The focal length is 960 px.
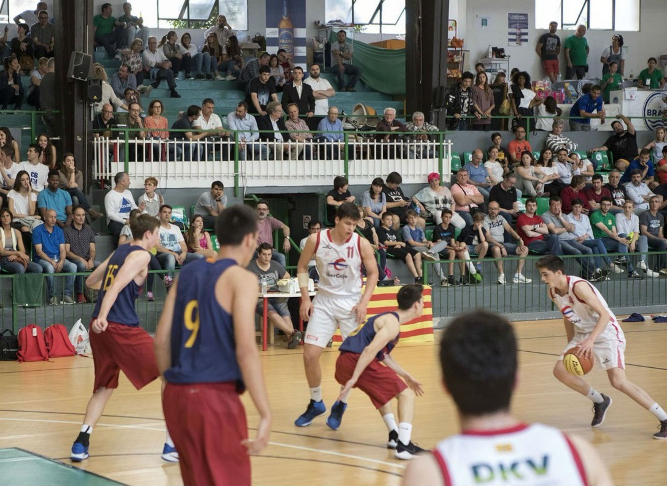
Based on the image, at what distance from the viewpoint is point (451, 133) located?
19172mm

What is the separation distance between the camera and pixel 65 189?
14.5m

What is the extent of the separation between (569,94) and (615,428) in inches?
677

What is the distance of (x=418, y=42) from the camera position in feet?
62.4

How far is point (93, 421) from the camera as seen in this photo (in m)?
6.88

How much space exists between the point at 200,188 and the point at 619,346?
995 centimetres

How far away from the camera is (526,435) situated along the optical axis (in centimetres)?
233

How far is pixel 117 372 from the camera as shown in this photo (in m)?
6.93

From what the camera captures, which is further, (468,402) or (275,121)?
(275,121)

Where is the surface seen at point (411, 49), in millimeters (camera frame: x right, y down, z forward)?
(1562, -3850, 19094)

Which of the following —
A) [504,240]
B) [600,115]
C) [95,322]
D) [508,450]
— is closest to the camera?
[508,450]

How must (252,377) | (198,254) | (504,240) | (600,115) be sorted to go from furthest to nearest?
(600,115) → (504,240) → (198,254) → (252,377)

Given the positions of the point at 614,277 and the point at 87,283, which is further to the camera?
the point at 614,277

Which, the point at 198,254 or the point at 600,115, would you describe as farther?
the point at 600,115

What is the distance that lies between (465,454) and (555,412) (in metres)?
6.62

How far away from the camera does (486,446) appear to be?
229cm

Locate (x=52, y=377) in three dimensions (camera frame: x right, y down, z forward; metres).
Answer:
(-3.18, 1.52, 10.82)

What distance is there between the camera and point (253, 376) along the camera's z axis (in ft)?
12.8

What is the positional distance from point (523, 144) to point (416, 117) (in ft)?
8.06

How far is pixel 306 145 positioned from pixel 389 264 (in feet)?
11.1

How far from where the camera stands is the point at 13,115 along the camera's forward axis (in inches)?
677

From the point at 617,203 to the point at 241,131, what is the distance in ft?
23.7

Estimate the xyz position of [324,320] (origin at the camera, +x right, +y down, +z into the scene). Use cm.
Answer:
(-7, 65, 806)
